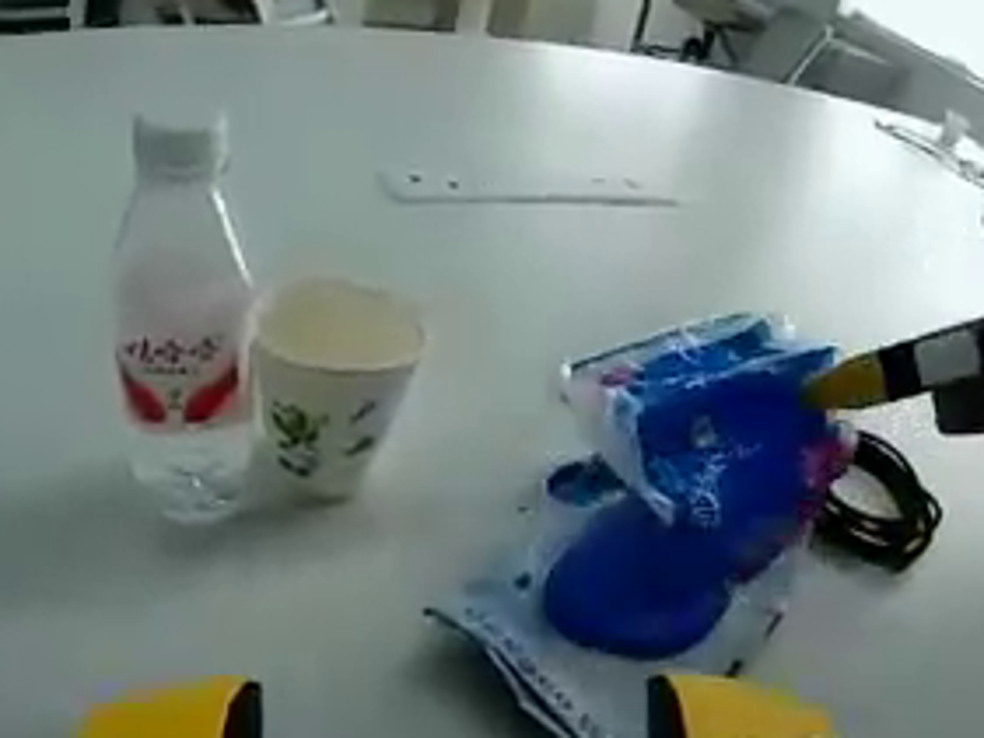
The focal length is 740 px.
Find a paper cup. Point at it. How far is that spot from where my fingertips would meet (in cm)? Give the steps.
Where the fingertips would meet: pixel (441, 647), depth ≈ 12.4 cm
Paper cup: pixel (337, 341), depth ≈ 32.4 cm
Forward = object depth - fingertip depth = 32.4 - 12.4 = 20.0 cm
Right of the fingertips ≈ -5.0 cm
Down from the fingertips ≈ -6.0 cm
Straight-line distance = √(forward² + right² + down²) = √(20.0² + (-5.0)² + (-6.0)²) = 21.5 cm
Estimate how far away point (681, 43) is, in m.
3.160
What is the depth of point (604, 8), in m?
3.660
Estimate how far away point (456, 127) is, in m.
0.752
